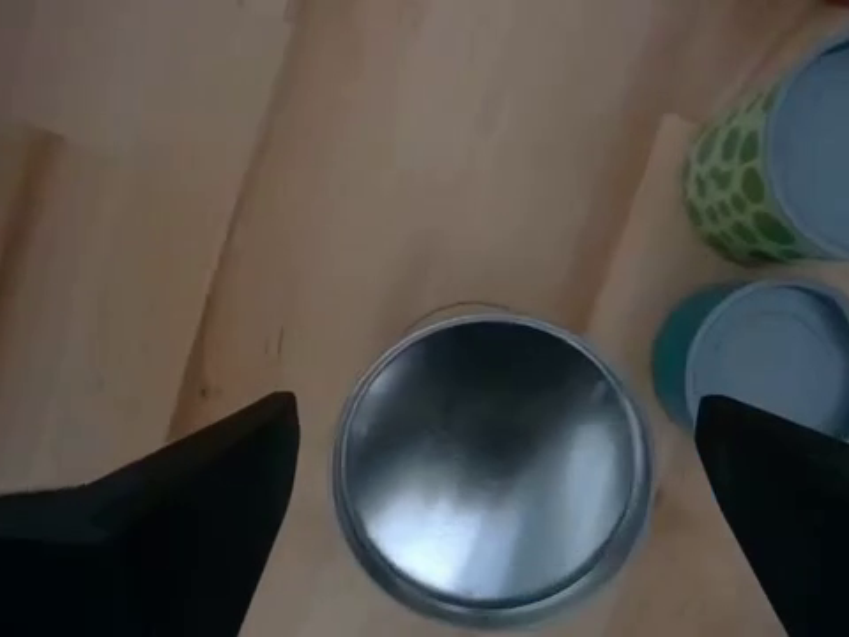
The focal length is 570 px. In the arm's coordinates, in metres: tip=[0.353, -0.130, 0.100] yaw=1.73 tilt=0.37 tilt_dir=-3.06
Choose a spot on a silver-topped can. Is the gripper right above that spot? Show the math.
Silver-topped can: at (489, 464)
Where the gripper would land: (505, 418)
Gap right in the image ≈ -0.003 m
Gap up in the image ≈ -0.010 m
Image right, in the arm's axes = (cos(yaw), sin(yaw)) = (cos(1.73), sin(1.73)) = (-0.159, 0.987)
Image up, in the arm's axes = (-sin(yaw), cos(yaw)) = (-0.987, -0.159)
Move = gap right · image right + gap up · image up = -0.003 · (-0.159, 0.987) + (-0.010) · (-0.987, -0.159) = (0.010, -0.001) m
Goal = tip + move = (0.353, -0.130) + (0.010, -0.001) = (0.363, -0.131) m
Distance to move = √(0.010² + (-0.001)²) = 0.010 m
Lined up (within 0.02 m)? 0.010 < 0.02, so yes
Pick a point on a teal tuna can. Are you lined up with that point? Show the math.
Teal tuna can: at (775, 356)
Where the gripper would land: (505, 418)
Gap right in the image ≈ 0.100 m
Gap up in the image ≈ 0.009 m
Image right, in the arm's axes = (cos(yaw), sin(yaw)) = (cos(1.73), sin(1.73)) = (-0.159, 0.987)
Image up, in the arm's axes = (-sin(yaw), cos(yaw)) = (-0.987, -0.159)
Move = gap right · image right + gap up · image up = 0.100 · (-0.159, 0.987) + 0.009 · (-0.987, -0.159) = (-0.025, 0.097) m
Goal = tip + move = (0.353, -0.130) + (-0.025, 0.097) = (0.328, -0.033) m
Distance to move = √((-0.025)² + 0.097²) = 0.100 m
Lined up (within 0.02 m)? 0.100 ≥ 0.02, so no
